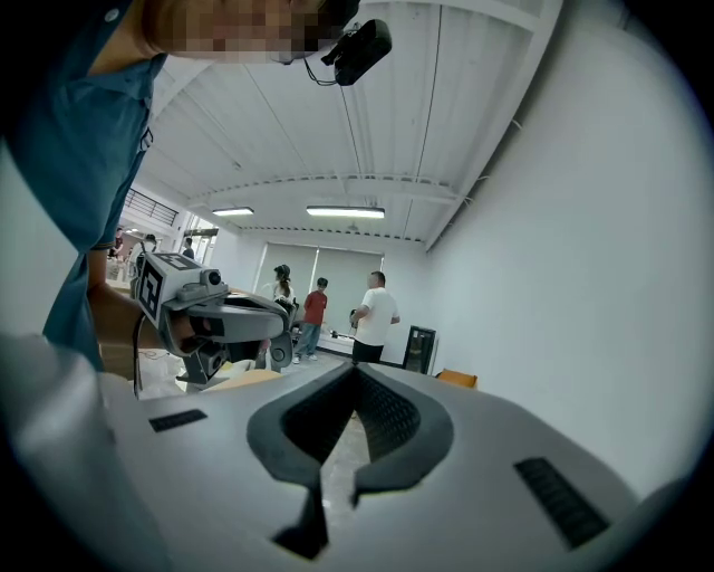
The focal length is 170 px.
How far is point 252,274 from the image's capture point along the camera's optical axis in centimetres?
412.6

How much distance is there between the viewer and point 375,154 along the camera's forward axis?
1.552 m

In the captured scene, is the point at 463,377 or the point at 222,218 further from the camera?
the point at 222,218

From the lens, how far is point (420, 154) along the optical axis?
1432 mm

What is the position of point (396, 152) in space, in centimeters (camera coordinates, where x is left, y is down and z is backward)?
(-38.7, -135.8, -147.0)

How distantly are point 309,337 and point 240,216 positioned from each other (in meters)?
3.358

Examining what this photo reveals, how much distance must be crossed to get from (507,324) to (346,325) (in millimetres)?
3161

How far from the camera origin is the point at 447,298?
2191 mm

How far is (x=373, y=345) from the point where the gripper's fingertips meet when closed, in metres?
1.701

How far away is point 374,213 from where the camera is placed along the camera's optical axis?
2159 millimetres

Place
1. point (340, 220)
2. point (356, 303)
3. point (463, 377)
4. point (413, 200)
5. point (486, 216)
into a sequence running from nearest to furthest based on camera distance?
1. point (463, 377)
2. point (486, 216)
3. point (413, 200)
4. point (340, 220)
5. point (356, 303)

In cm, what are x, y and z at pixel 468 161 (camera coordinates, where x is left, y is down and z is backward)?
(-110.7, -124.6, -132.0)

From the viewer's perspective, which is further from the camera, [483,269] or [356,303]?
[356,303]

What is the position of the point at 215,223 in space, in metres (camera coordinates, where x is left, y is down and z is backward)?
(3.625, -1.516, -3.392)

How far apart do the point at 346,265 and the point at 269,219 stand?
2141mm

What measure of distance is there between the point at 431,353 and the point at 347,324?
1946 mm

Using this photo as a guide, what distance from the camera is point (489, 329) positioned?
1134 mm

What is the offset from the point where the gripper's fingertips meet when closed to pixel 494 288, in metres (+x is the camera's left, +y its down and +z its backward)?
(-1.098, -0.014, -1.042)

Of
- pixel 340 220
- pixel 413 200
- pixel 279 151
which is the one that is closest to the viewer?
pixel 279 151

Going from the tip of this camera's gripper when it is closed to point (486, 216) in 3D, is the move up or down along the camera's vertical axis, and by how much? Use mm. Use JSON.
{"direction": "up", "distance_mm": 704}

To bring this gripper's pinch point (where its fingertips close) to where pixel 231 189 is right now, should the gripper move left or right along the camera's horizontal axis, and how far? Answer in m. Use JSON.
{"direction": "left", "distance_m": 2.242}

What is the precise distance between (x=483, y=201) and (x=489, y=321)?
1186 millimetres

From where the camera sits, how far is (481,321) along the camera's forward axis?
1.279 metres

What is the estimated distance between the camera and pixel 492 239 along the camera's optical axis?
1239 millimetres

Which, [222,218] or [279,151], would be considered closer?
[279,151]

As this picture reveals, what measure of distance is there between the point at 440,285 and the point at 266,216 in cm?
386.4

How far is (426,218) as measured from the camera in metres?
2.606
